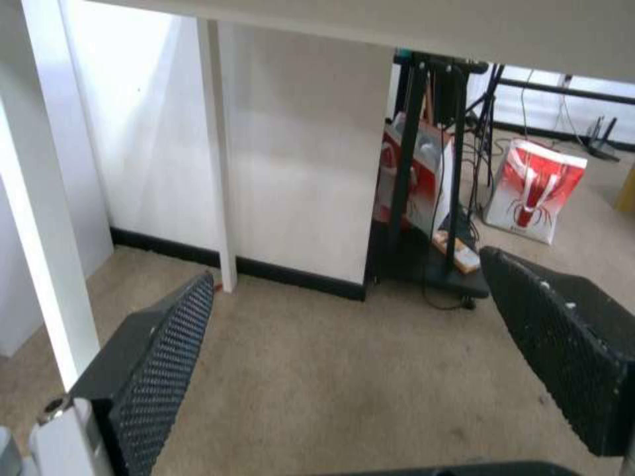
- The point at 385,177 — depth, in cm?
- 117.7 cm from the camera.
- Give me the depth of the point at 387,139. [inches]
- It's roughly 44.1 in from the lens.
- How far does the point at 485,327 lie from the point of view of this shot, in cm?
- The point at 485,327 sits about 105.6 cm away.
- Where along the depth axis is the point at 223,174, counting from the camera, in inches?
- Estimated at 35.0 in.
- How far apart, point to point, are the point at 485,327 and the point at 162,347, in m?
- approx 1.151 m
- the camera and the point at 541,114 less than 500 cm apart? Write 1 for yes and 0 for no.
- 1
